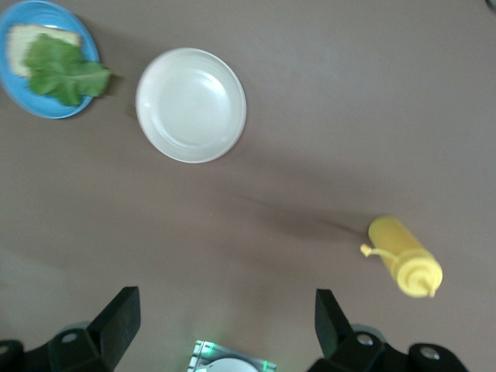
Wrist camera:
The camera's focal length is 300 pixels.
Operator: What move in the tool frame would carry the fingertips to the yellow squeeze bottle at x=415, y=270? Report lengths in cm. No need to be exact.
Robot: Right: 25cm, down: 9cm, forward: 24cm.
